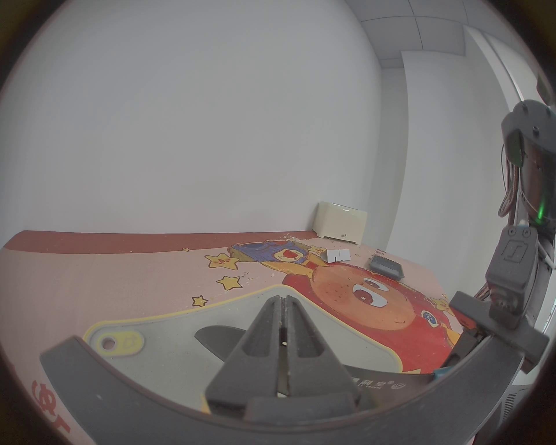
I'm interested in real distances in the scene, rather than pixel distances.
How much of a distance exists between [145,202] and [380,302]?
51.7 cm

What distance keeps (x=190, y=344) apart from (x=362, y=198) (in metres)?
1.376

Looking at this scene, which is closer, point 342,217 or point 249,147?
point 249,147

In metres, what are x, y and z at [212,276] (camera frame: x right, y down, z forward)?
(-0.104, 0.082, 0.213)

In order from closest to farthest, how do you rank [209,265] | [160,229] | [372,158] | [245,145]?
[209,265]
[160,229]
[245,145]
[372,158]

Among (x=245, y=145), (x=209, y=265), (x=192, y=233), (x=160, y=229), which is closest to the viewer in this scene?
(x=209, y=265)

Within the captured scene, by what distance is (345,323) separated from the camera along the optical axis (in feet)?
0.549

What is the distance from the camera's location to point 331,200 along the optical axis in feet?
2.666

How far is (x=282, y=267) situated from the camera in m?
0.300

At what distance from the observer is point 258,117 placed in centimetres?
39.7

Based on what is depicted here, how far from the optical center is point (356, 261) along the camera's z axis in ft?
1.389

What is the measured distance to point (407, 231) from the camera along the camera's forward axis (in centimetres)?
103.9

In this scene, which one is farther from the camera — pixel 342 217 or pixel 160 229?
pixel 342 217

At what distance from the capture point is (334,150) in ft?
2.348

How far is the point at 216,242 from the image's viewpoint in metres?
0.344

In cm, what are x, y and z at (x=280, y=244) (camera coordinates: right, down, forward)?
(0.1, 6.4, 44.5)

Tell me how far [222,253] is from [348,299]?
25.6 cm

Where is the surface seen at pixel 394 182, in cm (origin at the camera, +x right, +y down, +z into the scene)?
(106.4, -37.0, 116.8)

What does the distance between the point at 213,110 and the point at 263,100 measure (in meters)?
0.172

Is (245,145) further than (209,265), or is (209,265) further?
(245,145)

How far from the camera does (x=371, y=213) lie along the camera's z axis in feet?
4.452

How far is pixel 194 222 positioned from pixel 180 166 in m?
0.143

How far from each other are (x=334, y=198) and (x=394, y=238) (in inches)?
30.94
